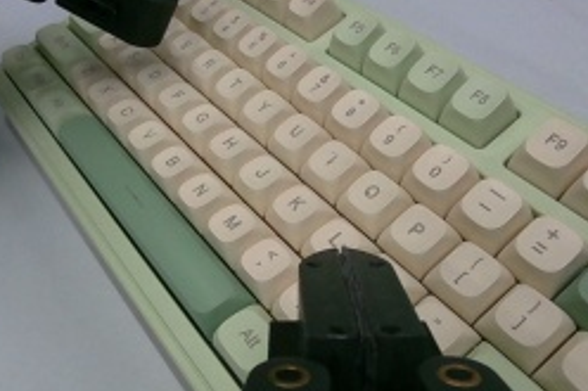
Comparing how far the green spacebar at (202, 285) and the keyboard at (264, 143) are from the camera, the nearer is the green spacebar.
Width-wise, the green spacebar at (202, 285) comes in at 0.016 meters.
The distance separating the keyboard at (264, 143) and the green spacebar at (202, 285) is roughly 0.060 meters.
